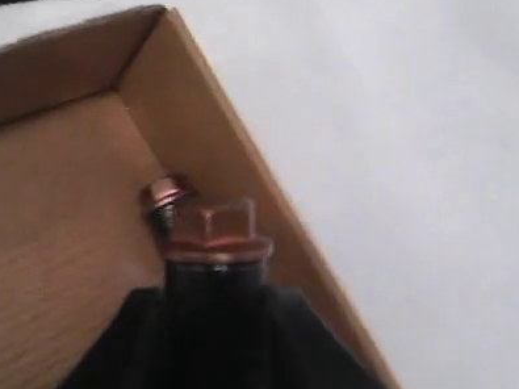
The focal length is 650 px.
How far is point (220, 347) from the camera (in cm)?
9.8
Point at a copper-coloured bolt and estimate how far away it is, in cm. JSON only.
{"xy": [210, 234], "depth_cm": 10.1}
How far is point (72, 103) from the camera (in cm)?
19.8
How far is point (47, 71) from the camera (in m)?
0.16
